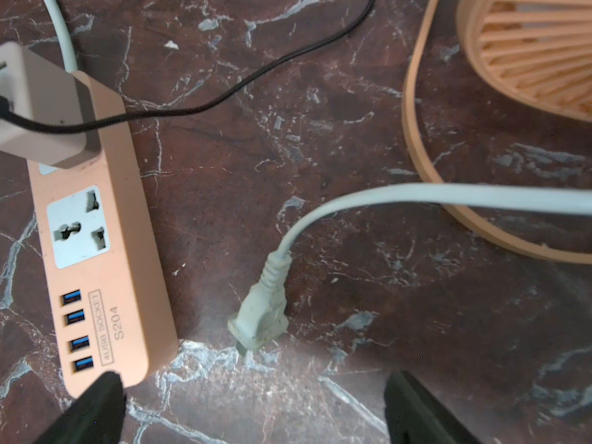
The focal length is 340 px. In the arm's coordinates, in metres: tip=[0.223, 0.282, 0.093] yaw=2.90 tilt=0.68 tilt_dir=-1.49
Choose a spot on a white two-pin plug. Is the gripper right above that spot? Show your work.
White two-pin plug: at (261, 312)
Going straight down, the gripper lands at: (294, 332)
Error right in the image: about -0.010 m
Error up in the image: about 0.013 m
Image right, in the arm's axes = (cos(yaw), sin(yaw)) = (cos(2.90), sin(2.90)) = (-0.971, 0.239)
Image up, in the arm's axes = (-sin(yaw), cos(yaw)) = (-0.239, -0.971)
Move = error right * image right + error up * image up = -0.010 * (-0.971, 0.239) + 0.013 * (-0.239, -0.971) = (0.007, -0.015) m
Goal = tip + move = (0.223, 0.282) + (0.007, -0.015) = (0.230, 0.267) m
Length of the move = sqrt(0.007^2 + (-0.015)^2) = 0.017 m
Lined up (within 0.02 m)? 0.017 < 0.02, so yes
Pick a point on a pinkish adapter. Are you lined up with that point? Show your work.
Pinkish adapter: at (32, 106)
Going straight down, the gripper lands at: (294, 332)
Error right in the image: about -0.097 m
Error up in the image: about 0.092 m
Image right, in the arm's axes = (cos(yaw), sin(yaw)) = (cos(2.90), sin(2.90)) = (-0.971, 0.239)
Image up, in the arm's axes = (-sin(yaw), cos(yaw)) = (-0.239, -0.971)
Move = error right * image right + error up * image up = -0.097 * (-0.971, 0.239) + 0.092 * (-0.239, -0.971) = (0.072, -0.113) m
Goal = tip + move = (0.223, 0.282) + (0.072, -0.113) = (0.295, 0.169) m
Length of the move = sqrt(0.072^2 + (-0.113)^2) = 0.134 m
Lined up (within 0.02 m)? 0.134 >= 0.02, so no
